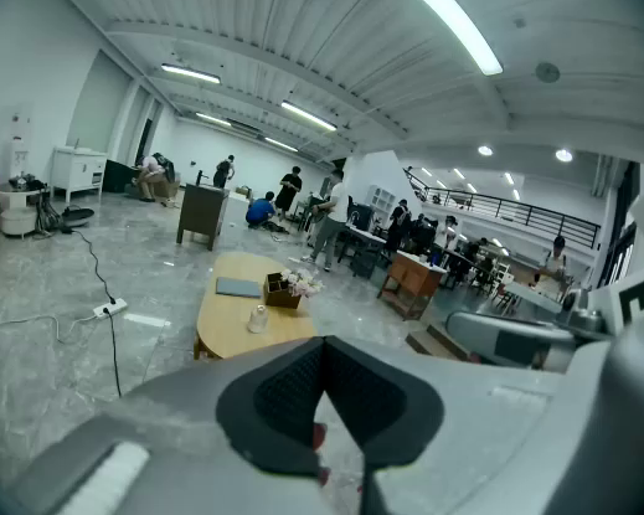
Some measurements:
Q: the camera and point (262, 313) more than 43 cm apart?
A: Yep
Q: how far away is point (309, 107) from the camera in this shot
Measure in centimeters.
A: About 306.3 cm.
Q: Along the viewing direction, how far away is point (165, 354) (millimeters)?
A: It's roughly 793 mm from the lens.
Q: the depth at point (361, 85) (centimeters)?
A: The depth is 195.0 cm.
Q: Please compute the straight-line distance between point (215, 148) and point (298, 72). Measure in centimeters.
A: Just about 432.0 cm.
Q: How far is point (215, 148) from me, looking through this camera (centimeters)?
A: The depth is 479.3 cm.
